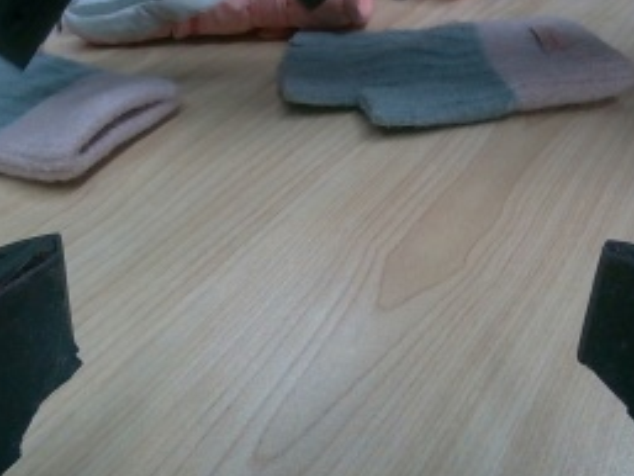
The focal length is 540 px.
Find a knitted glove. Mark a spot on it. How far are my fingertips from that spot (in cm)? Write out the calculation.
Where the fingertips would meet: at (321, 275), depth ≈ 11.4 cm
Knitted glove: at (455, 72), depth ≈ 25.2 cm
Forward = object depth - fingertip depth = 25.2 - 11.4 = 13.8 cm
Right of the fingertips ≈ 7.5 cm
Down from the fingertips ≈ -8.6 cm
Total distance = √(forward² + right² + down²) = √(13.8² + 7.5² + (-8.6)²) = 17.9 cm
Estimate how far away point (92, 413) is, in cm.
14.3
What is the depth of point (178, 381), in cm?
14.9
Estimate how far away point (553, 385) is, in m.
0.139
